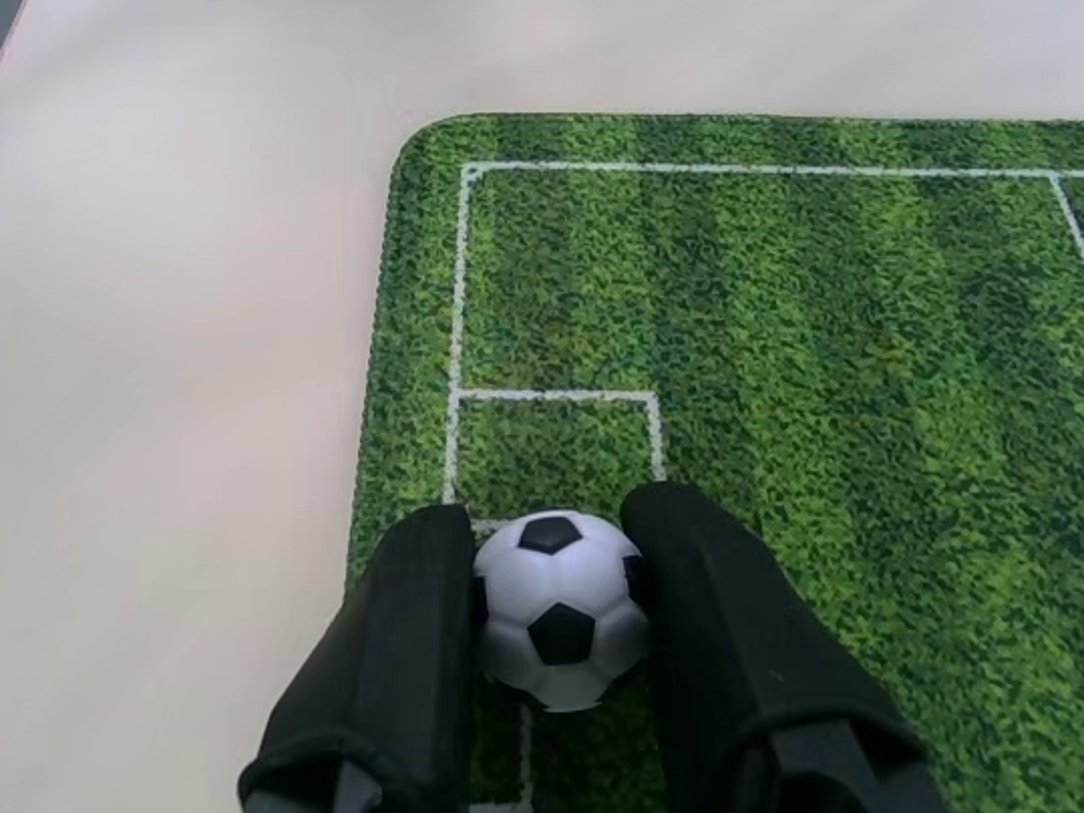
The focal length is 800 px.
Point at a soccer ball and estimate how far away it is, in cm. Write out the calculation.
Location: (566, 608)
Edges: (556, 512), (568, 708)
Size in pixels = sqrt((568 - 556)^2 + (708 - 512)^2) = 196 px
Physical size: about 2.1 cm
Distance from the camera = focal length * physical size / size in pixels = 800 * 2.1 / 196 = 8.6 cm
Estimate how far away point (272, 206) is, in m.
0.142
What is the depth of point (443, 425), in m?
0.116
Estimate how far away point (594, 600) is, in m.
0.081
